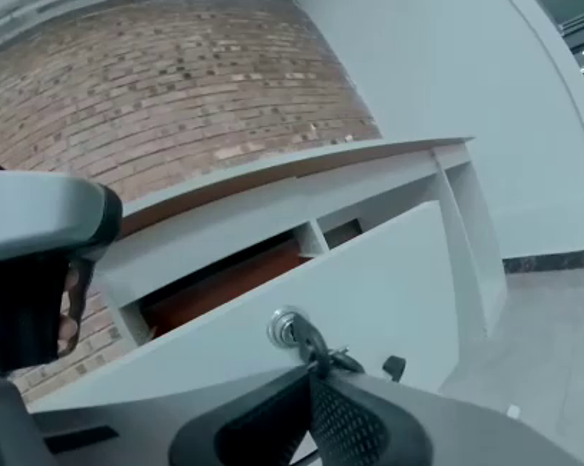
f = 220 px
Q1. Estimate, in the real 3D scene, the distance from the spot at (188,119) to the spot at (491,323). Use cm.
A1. ~150.7 centimeters

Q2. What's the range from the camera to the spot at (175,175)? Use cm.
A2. I'd say 80.7 centimeters.

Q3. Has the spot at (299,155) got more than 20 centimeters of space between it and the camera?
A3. Yes

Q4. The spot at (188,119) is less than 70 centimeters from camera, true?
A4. No

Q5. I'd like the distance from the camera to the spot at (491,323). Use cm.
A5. 59.1 centimeters.

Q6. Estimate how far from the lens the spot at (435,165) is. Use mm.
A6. Close to 591 millimeters.

